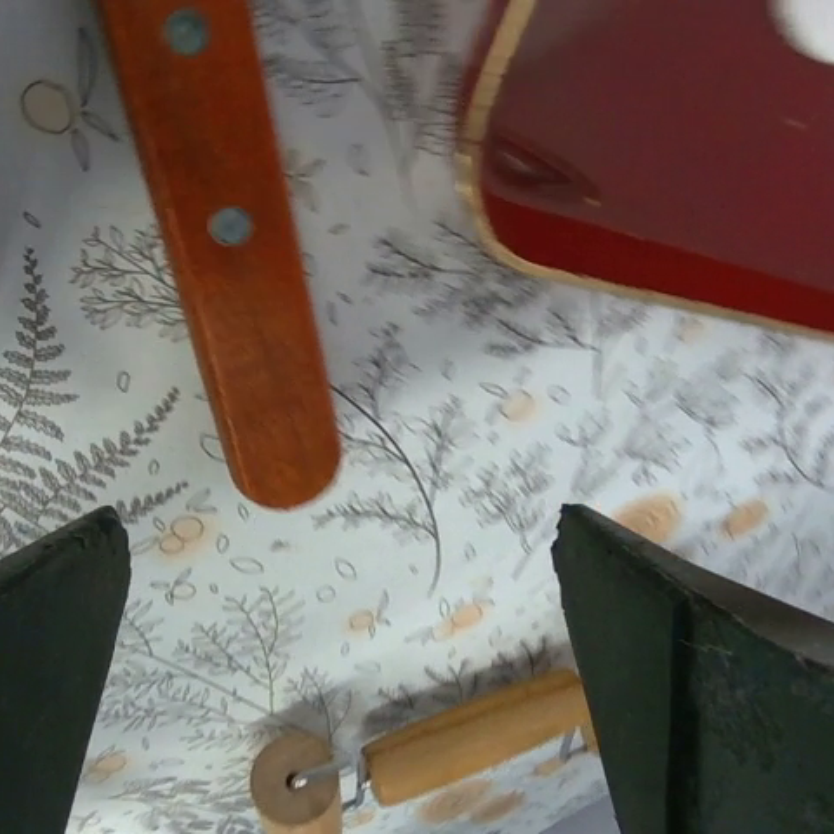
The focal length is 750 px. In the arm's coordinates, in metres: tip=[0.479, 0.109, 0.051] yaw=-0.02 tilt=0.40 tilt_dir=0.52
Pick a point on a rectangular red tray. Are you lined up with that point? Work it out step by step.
Rectangular red tray: at (730, 209)
Where the gripper would land: (308, 455)
Offset right in the picture ≈ 0.115 m
Offset up in the picture ≈ 0.034 m
Picture right, in the arm's axes = (cos(yaw), sin(yaw)) = (cos(-0.02), sin(-0.02)) = (1.000, -0.020)
Picture up, in the arm's axes = (-sin(yaw), cos(yaw)) = (0.020, 1.000)
Move = offset right × picture right + offset up × picture up = 0.115 × (1.000, -0.020) + 0.034 × (0.020, 1.000) = (0.116, 0.032) m
Target = tip + move = (0.479, 0.109) + (0.116, 0.032) = (0.595, 0.141) m
Length of the move = √(0.116² + 0.032²) = 0.120 m
Lined up (within 0.02 m)? 0.120 ≥ 0.02, so no
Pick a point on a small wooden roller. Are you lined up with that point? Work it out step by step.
Small wooden roller: at (469, 739)
Where the gripper would land: (308, 455)
Offset right in the picture ≈ 0.057 m
Offset up in the picture ≈ -0.158 m
Picture right, in the arm's axes = (cos(yaw), sin(yaw)) = (cos(-0.02), sin(-0.02)) = (1.000, -0.020)
Picture up, in the arm's axes = (-sin(yaw), cos(yaw)) = (0.020, 1.000)
Move = offset right × picture right + offset up × picture up = 0.057 × (1.000, -0.020) + (-0.158) × (0.020, 1.000) = (0.054, -0.159) m
Target = tip + move = (0.479, 0.109) + (0.054, -0.159) = (0.533, -0.050) m
Length of the move = √(0.054² + (-0.159)²) = 0.168 m
Lined up (within 0.02 m)? 0.168 ≥ 0.02, so no
